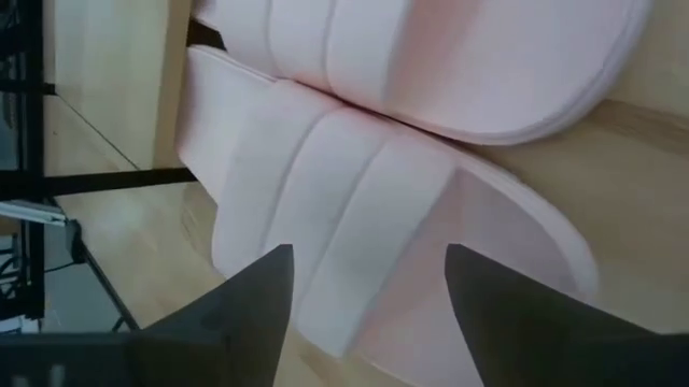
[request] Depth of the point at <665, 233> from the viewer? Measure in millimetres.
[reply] 105 mm
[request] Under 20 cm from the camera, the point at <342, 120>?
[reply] Yes
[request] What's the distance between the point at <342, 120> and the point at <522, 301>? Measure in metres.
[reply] 0.087 m
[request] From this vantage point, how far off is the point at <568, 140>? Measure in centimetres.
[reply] 11.8 cm
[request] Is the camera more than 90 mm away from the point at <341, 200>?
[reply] Yes
